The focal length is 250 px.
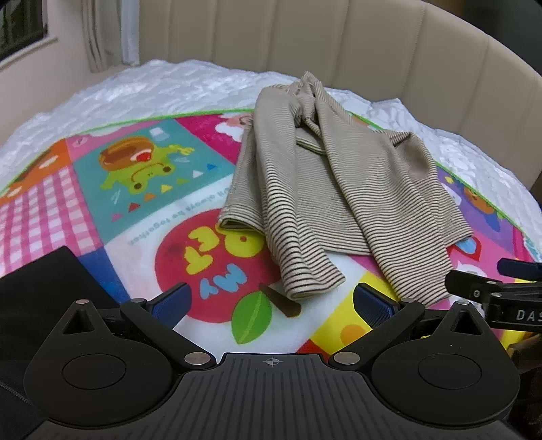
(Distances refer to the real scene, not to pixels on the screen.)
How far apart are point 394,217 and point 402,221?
0.011 meters

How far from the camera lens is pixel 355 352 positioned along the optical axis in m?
0.064

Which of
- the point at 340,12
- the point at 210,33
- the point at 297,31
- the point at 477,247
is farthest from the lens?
the point at 210,33

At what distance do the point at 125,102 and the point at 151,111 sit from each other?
112 millimetres

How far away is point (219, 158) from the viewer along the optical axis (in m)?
0.325

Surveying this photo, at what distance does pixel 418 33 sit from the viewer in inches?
15.68

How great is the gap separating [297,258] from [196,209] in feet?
0.441

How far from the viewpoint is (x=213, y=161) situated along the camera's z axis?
32.0 centimetres

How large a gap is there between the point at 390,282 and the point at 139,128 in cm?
42.3

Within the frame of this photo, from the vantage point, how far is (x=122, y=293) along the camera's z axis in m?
0.188

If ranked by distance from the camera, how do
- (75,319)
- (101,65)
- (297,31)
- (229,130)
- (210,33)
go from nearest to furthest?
(75,319) < (229,130) < (297,31) < (210,33) < (101,65)

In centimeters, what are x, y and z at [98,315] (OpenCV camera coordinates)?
(-6.3, 3.3, 7.2)

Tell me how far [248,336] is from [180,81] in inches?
23.81

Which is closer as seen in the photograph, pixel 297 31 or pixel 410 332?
pixel 410 332

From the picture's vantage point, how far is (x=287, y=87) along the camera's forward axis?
378 mm

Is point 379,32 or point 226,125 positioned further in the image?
point 379,32

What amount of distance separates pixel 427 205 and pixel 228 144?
27.7 centimetres

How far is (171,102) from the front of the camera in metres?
0.443

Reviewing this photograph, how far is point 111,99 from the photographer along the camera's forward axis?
46.2 centimetres

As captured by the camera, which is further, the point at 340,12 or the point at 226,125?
the point at 340,12

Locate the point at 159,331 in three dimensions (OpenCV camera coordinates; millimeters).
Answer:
(-37, 35, 72)

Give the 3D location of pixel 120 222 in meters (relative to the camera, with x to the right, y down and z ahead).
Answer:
(-0.163, -0.002, 0.239)

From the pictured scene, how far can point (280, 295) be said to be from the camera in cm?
20.8
